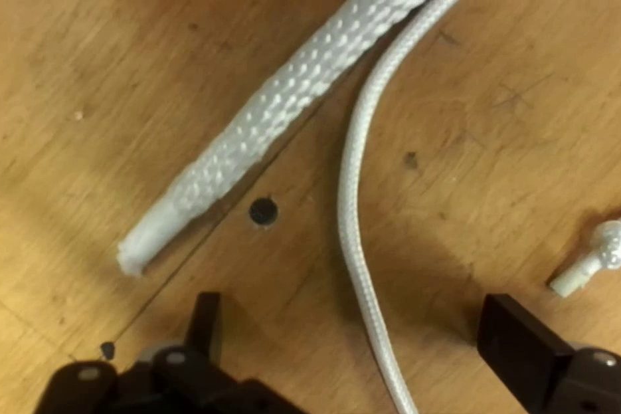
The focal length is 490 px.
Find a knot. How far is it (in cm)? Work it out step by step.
Position in the image: (614, 236)
Edges: (603, 266), (620, 221)
Size in pixels = √((620 - 603)² + (266 - 221)²) = 48 px
True size ≈ 1.5 cm
Distance = focal length · true size / size in pixels = 490 · 1.5 / 48 = 15.3 cm
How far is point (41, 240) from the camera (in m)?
0.158
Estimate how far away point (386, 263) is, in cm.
16.0
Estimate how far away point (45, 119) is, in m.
0.152
